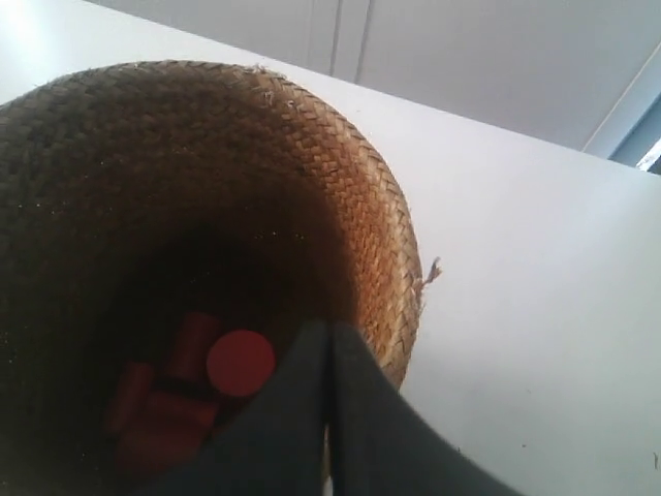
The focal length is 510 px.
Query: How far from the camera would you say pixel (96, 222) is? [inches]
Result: 14.5 inches.
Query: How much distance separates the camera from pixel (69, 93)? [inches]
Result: 12.0 inches.
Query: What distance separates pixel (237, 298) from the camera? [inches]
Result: 19.2 inches.
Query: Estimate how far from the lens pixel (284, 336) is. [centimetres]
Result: 46.9 centimetres.
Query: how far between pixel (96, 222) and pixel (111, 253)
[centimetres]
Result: 3.9 centimetres.
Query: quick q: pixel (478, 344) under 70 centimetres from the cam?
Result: Yes.
